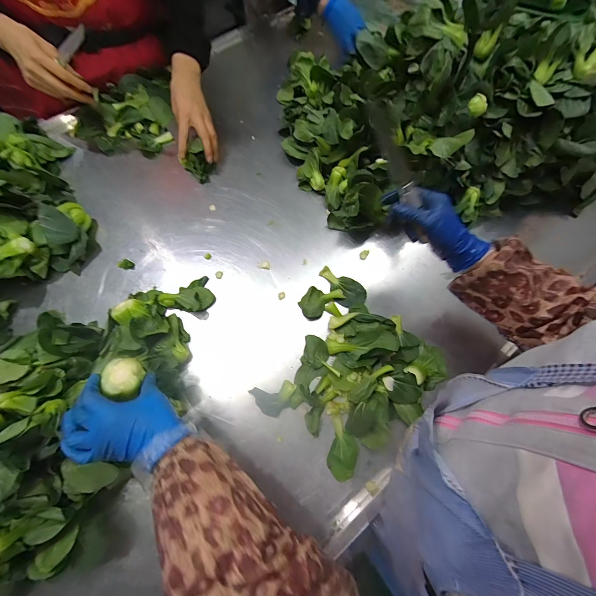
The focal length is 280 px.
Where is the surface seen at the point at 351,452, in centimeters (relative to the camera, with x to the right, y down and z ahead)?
(8.5, 24.4, 43.6)

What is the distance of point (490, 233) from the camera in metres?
0.580

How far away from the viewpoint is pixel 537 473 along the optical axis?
0.174 meters

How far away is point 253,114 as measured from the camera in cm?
69.0

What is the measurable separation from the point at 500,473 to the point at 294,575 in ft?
0.606

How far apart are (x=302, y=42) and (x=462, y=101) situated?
0.628 meters

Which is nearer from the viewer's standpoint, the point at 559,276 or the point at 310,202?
the point at 559,276

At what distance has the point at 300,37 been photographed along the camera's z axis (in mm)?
819

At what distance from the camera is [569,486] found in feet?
0.516

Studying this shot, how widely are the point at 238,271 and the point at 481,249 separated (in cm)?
40.8

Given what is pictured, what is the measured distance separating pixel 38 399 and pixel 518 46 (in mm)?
942

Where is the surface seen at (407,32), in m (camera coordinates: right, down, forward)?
(0.217, -0.529, 0.551)

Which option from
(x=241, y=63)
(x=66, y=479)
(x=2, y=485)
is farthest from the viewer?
(x=241, y=63)

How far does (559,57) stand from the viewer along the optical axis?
19.01 inches

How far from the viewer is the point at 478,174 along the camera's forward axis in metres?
0.548

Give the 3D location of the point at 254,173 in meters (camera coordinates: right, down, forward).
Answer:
(-0.101, -0.290, 0.642)

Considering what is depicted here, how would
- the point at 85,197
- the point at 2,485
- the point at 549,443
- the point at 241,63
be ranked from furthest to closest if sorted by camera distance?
the point at 241,63 → the point at 85,197 → the point at 2,485 → the point at 549,443

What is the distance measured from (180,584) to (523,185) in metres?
0.788

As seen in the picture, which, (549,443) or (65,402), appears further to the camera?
(65,402)

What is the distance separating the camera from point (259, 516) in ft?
0.898

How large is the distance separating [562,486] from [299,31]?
1.113 metres

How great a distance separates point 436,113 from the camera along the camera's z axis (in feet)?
1.680

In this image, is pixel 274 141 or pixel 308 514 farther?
pixel 274 141
